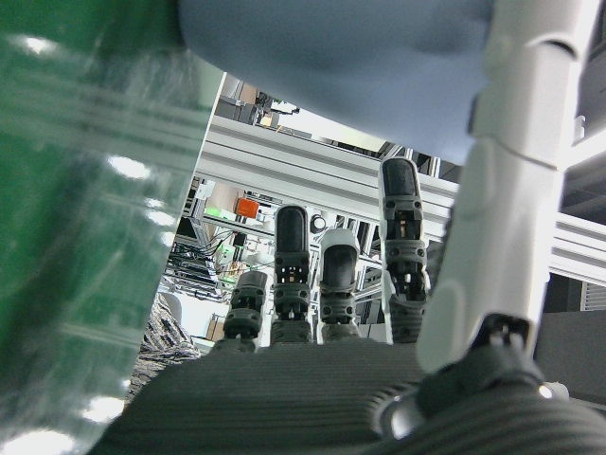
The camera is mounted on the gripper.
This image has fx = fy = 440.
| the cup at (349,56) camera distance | 5.4 in |
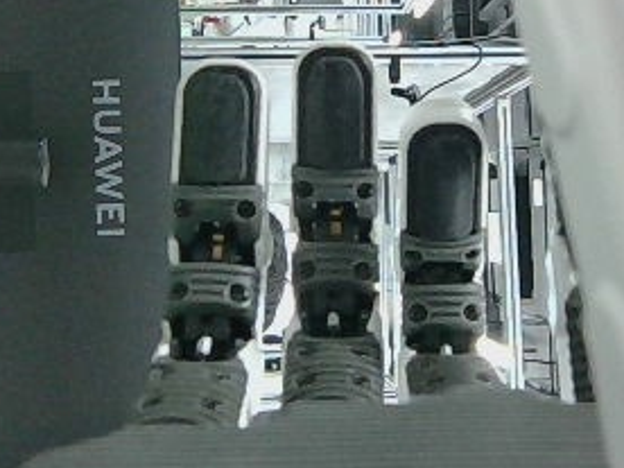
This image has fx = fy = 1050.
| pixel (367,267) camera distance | 8.4 in |
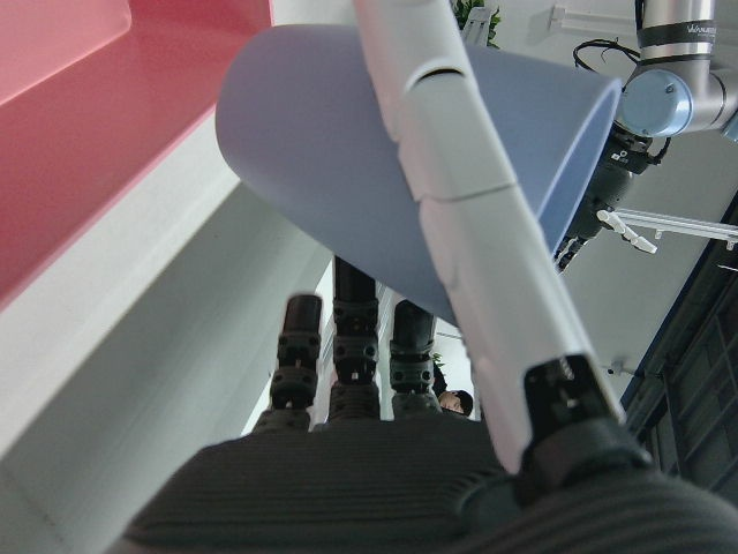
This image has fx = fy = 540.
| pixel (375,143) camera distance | 4.8 in |
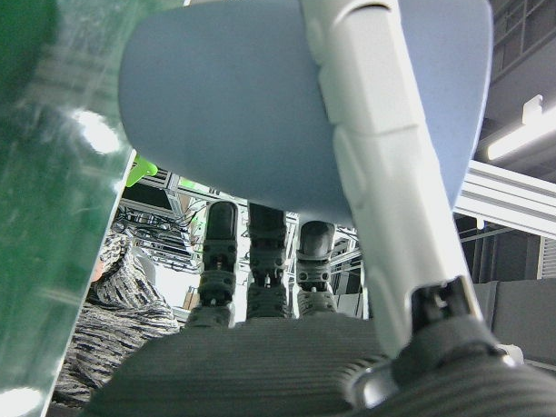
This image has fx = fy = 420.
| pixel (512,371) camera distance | 2.8 in |
